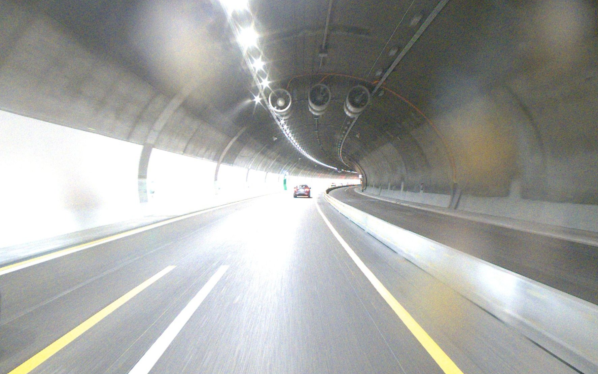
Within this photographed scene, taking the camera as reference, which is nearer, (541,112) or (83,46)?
(83,46)

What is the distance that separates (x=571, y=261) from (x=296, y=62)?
71.9ft

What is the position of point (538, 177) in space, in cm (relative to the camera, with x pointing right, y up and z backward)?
(984, 36, -2224)

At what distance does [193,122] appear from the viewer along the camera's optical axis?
29.7m

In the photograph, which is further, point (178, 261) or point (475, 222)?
point (475, 222)

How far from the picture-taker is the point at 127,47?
1628 centimetres

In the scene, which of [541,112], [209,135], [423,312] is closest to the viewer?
[423,312]

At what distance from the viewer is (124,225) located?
1873cm

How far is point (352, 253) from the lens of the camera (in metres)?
12.0

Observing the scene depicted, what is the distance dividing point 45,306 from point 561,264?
30.0ft

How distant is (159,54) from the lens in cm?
1856

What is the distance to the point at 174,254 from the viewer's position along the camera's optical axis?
11673mm

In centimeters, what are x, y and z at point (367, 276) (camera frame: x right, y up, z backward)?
(113, -141, -898)

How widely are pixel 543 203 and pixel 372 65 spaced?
12.7 meters

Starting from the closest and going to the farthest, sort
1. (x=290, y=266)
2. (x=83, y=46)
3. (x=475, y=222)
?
(x=290, y=266)
(x=83, y=46)
(x=475, y=222)

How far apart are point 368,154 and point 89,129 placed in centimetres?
5866

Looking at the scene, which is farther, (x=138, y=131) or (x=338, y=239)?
(x=138, y=131)

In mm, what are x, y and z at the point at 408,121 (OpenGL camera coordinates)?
(7877, 4541, -39130)

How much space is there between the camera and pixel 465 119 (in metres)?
28.5

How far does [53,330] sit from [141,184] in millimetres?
19287

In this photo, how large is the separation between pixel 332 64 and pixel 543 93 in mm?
14460

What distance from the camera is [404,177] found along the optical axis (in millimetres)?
53382

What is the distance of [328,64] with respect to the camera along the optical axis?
105 feet
